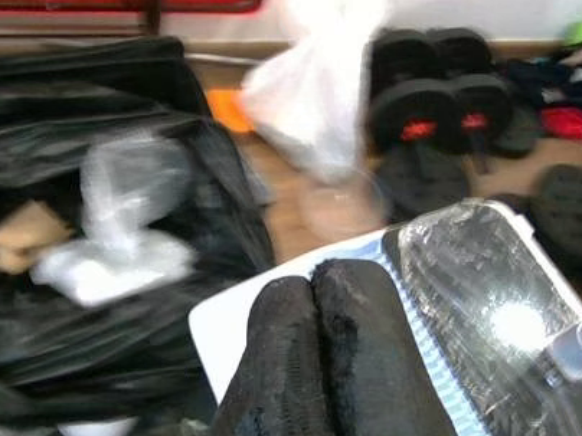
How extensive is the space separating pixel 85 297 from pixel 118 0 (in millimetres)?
564

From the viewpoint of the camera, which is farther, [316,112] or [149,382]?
[316,112]

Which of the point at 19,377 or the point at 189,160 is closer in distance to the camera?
the point at 19,377

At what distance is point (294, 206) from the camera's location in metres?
1.11

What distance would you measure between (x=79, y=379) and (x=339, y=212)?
1.907 ft

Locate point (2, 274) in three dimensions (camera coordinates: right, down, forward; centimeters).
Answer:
(-38.5, 7.5, 77.3)

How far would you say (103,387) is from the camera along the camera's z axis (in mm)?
699

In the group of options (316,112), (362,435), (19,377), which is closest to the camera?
(362,435)

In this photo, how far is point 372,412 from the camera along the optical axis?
0.07 m

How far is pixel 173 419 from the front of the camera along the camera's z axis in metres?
0.81

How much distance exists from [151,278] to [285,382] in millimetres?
703

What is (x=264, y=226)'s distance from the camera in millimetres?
783

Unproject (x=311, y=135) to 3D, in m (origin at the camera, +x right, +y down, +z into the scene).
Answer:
(0.039, -0.157, 1.114)

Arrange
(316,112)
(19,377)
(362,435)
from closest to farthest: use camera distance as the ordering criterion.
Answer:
(362,435) → (19,377) → (316,112)

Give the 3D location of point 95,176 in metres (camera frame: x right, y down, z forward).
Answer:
(-0.238, -0.051, 0.707)

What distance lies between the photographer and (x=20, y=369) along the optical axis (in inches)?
25.23

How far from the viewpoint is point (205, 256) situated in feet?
2.65

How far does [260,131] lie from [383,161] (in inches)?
9.90

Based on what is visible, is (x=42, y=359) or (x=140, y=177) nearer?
(x=42, y=359)

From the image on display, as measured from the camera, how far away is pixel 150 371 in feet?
2.44

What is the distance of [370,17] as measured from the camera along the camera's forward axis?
42.26 inches

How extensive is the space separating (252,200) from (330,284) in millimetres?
705

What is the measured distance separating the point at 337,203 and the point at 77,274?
540 mm
